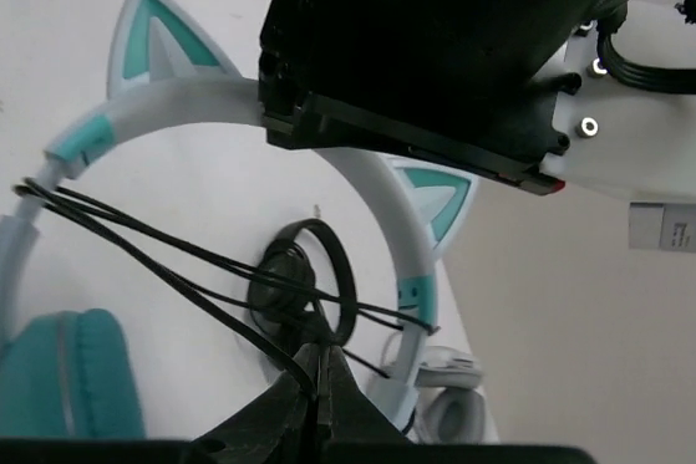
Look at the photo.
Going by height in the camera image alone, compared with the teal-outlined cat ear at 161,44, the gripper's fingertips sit lower.
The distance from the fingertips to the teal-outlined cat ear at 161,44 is 13.4 cm.
